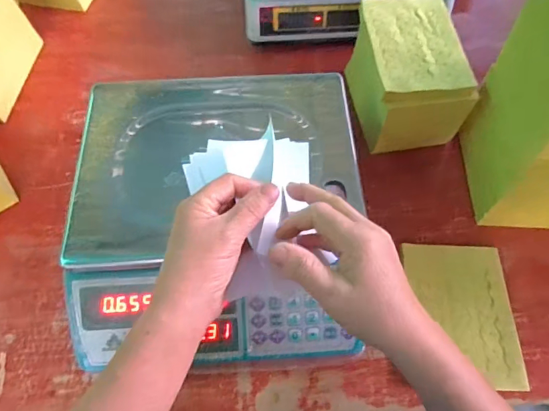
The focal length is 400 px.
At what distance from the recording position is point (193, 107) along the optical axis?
45.8 centimetres

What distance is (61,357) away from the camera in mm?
439

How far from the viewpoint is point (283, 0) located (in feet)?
1.910

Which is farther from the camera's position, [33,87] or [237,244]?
[33,87]

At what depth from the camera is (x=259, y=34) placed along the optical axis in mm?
603

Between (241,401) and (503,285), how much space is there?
32.2 cm

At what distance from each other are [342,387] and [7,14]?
2.162ft

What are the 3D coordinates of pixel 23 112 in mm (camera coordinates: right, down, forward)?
(-359, -133, 585)

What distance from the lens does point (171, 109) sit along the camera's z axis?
0.457 metres

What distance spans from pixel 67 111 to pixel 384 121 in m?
0.451

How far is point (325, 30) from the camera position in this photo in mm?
595

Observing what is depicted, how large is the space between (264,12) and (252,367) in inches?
18.94

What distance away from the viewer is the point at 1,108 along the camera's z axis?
0.571m

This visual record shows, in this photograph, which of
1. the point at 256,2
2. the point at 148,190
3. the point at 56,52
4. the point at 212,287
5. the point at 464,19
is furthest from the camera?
the point at 464,19

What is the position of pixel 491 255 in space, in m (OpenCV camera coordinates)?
(0.260, 0.060, 0.468)

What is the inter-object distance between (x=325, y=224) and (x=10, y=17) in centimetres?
56.9

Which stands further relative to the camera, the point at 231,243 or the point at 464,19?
the point at 464,19

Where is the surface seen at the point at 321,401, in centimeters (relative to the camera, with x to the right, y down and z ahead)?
(4.9, 20.7, 41.4)

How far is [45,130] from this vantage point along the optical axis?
1.887 feet

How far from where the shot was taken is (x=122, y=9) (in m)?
0.686

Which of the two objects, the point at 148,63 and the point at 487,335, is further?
the point at 148,63

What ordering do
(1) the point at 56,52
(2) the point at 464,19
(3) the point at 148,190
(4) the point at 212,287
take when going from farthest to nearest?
1. (2) the point at 464,19
2. (1) the point at 56,52
3. (3) the point at 148,190
4. (4) the point at 212,287

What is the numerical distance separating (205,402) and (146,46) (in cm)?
53.2
